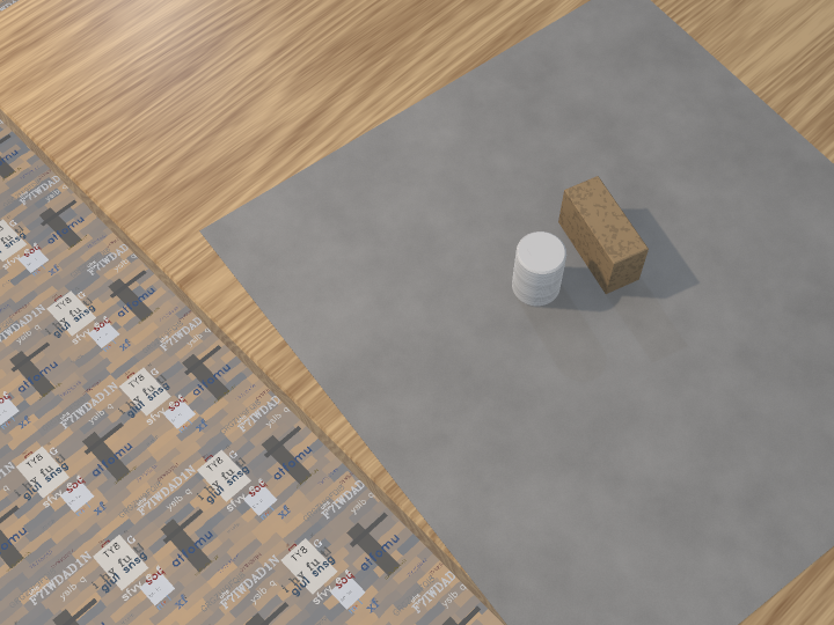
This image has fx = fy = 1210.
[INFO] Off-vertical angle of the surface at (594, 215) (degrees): 90°
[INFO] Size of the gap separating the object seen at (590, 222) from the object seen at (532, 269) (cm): 2.4 cm
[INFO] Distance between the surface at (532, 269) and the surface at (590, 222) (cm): 5.9 cm
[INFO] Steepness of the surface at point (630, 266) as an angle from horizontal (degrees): 90°
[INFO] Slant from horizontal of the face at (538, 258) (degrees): 0°
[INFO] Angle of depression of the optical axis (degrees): 61°
